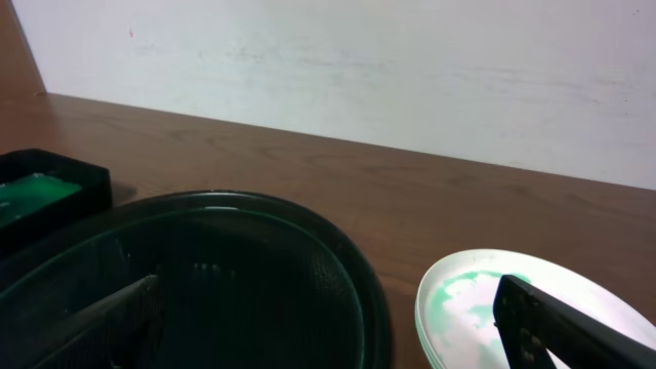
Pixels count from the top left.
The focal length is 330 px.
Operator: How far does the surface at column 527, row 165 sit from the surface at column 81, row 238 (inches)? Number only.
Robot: 24.8
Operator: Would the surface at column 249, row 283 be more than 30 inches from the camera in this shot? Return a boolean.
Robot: False
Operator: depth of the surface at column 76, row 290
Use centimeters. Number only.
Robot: 30.6
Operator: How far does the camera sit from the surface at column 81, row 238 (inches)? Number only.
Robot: 14.1
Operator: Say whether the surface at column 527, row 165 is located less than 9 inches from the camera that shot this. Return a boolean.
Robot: False
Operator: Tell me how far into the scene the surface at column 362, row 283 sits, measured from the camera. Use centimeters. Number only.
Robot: 30.6
